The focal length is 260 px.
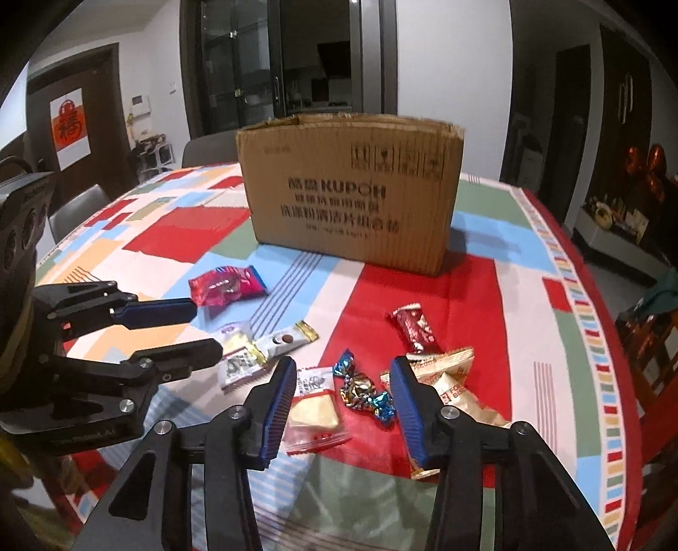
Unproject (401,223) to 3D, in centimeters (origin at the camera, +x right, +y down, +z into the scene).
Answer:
(5.6, -6.6, 24.0)

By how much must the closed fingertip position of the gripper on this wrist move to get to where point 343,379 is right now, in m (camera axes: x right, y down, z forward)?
(-0.001, 0.028, 0.057)

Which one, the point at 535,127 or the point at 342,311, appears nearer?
the point at 342,311

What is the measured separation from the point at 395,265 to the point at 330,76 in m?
3.966

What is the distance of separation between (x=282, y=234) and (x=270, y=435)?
0.876ft

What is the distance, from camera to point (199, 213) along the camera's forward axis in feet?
1.445

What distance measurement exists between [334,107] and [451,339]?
3.635 meters

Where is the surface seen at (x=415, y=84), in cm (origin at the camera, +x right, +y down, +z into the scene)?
(37.0, -105.2, 97.5)

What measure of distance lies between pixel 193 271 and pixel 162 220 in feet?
0.887

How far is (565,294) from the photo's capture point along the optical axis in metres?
0.241

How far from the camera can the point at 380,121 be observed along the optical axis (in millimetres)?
297

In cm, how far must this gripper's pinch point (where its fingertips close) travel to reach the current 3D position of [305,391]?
6.1

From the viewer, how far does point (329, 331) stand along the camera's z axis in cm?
22.3

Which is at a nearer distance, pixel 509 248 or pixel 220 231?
pixel 509 248

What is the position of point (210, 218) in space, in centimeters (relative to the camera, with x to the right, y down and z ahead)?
(-23.8, -13.2, 41.5)

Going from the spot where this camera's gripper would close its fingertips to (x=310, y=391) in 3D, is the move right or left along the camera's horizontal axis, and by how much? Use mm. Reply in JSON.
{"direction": "left", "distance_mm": 23}

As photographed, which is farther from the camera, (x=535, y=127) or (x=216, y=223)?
(x=535, y=127)

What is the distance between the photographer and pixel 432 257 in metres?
0.253

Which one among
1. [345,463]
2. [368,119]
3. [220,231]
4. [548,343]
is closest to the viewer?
[345,463]

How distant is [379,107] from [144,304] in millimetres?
1538

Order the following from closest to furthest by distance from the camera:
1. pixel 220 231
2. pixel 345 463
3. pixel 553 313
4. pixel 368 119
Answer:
pixel 345 463, pixel 553 313, pixel 368 119, pixel 220 231

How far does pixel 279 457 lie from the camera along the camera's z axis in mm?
143

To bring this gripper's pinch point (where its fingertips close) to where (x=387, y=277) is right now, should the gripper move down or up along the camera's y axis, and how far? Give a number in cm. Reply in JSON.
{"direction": "up", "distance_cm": 5.2}

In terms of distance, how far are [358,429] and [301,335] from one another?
0.091m

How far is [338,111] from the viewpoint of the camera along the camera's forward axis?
2795mm

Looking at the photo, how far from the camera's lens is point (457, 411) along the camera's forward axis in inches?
3.00

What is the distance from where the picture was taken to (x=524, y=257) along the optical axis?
0.989 ft
